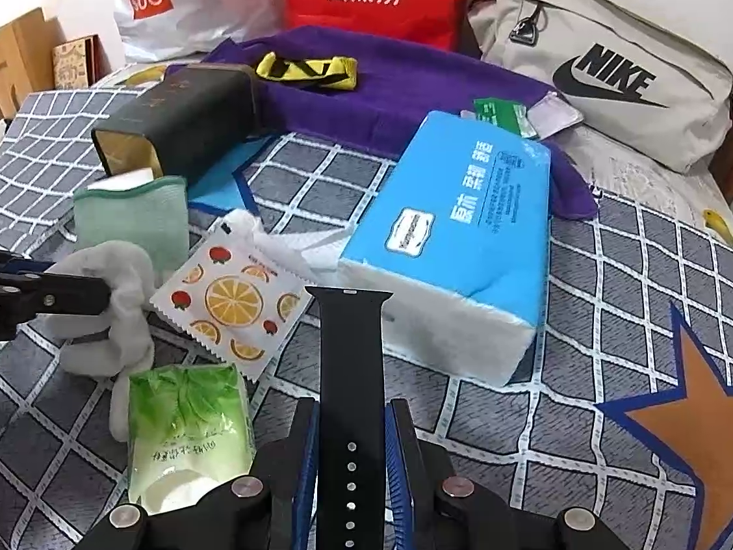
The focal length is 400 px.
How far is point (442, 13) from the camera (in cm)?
37.4
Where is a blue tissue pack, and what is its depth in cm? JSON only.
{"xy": [453, 234], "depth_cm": 16.8}
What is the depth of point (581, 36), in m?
0.310
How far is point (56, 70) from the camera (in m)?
0.648
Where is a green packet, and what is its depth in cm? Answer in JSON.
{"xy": [186, 416], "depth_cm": 15.2}
